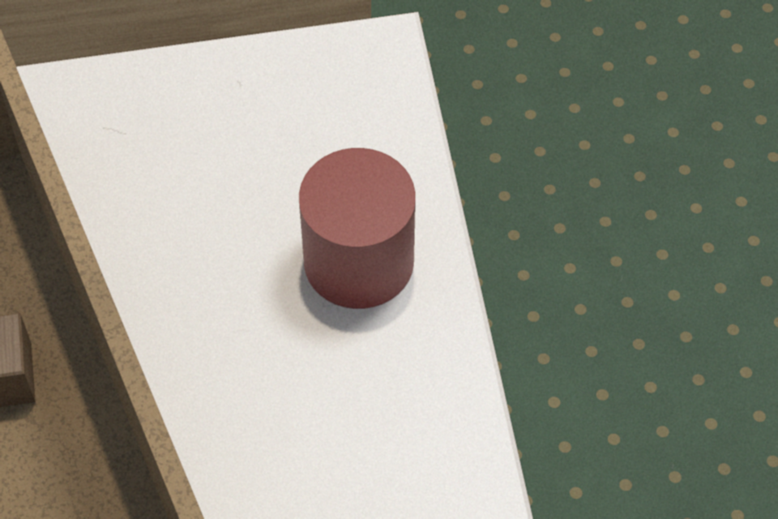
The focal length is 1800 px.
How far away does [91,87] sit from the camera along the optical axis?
77.9 centimetres

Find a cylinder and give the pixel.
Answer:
[357,227]

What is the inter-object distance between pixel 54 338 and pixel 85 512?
0.250 ft

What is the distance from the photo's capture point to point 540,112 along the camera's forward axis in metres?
1.749

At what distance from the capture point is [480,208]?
169.3 centimetres

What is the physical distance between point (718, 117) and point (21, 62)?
84.0cm

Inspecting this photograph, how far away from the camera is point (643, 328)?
1629 mm

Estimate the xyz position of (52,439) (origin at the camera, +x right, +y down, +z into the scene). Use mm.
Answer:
(-129, 69, 692)

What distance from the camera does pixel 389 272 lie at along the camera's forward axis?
70.6cm

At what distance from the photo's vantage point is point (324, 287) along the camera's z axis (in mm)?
718

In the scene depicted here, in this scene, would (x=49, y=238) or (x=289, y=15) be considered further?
(x=289, y=15)

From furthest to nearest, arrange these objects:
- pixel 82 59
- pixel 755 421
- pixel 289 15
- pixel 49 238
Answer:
pixel 755 421 > pixel 289 15 > pixel 82 59 > pixel 49 238

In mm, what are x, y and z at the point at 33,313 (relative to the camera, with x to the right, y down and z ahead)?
(-142, 21, 720)

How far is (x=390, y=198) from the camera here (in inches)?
27.27

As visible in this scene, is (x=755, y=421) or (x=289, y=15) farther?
(x=755, y=421)

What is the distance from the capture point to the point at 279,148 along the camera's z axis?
0.763 meters

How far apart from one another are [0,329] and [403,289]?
16.0 cm

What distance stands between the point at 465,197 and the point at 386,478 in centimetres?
102.5
